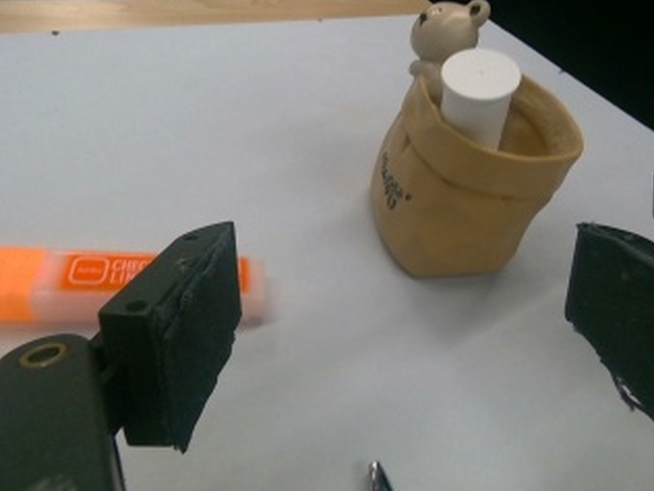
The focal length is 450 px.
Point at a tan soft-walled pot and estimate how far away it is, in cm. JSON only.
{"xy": [460, 195], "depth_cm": 17.3}
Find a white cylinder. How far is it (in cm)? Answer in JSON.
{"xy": [481, 75], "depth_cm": 15.3}
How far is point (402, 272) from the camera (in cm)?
21.5
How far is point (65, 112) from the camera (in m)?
0.244
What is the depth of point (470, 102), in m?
0.150
